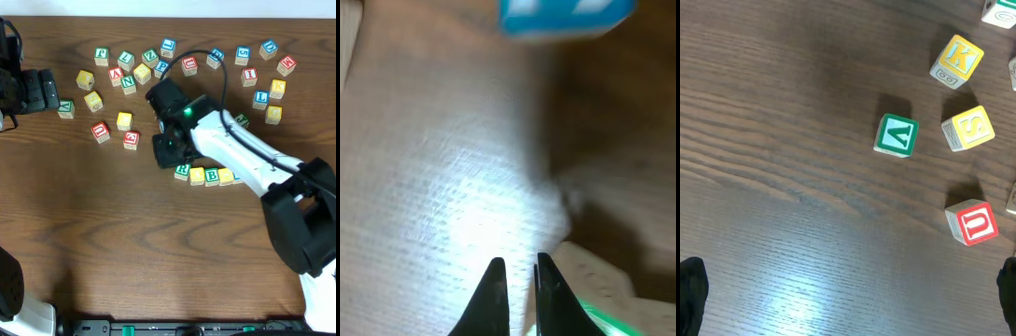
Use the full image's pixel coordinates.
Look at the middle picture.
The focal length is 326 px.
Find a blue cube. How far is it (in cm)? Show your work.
Pixel: (565, 5)
Edges: (499, 12), (632, 12)
Size in pixels = 632 - 499 = 133 px
Real size ≈ 3.0 cm
Distance = focal length * real size / size in pixels = 326 * 3.0 / 133 = 7.4 cm
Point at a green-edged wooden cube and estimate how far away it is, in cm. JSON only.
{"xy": [596, 291], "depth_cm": 12.0}
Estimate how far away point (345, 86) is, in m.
0.12
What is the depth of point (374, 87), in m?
0.12
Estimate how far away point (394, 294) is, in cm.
14.8
